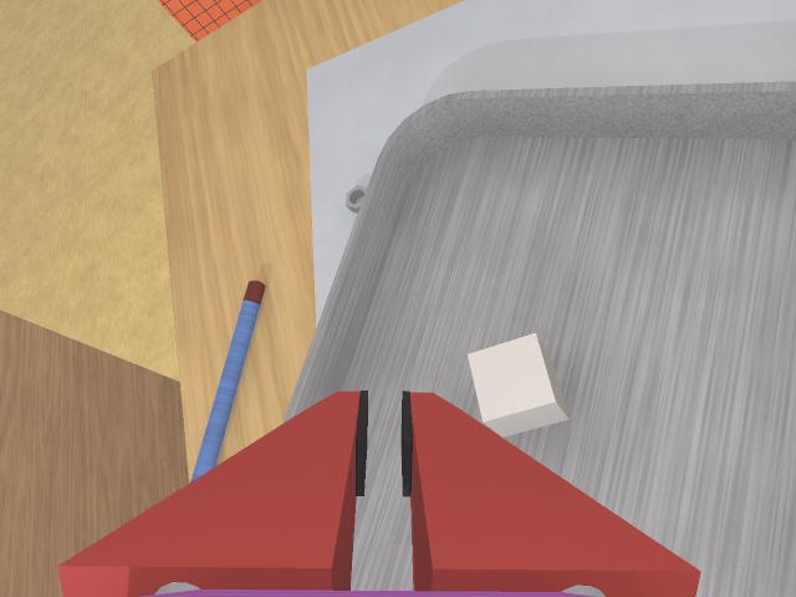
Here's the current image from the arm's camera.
Compute the distance along the gripper's forward axis from the finger tips to the cube at [518, 386]. I need it in cm.
That'd be 10.0 centimeters.
Depth to the nut at [353, 198], please. I need it in cm.
The depth is 33.7 centimeters.
Need the left-right offset of the nut at [353, 198] wrt the fingertips. I need it in cm.
Looks like 1.8 centimeters to the left.
How far must the end effector move forward until its tips are level with the pen at [229, 379]? I need it in cm.
About 18.0 centimeters.
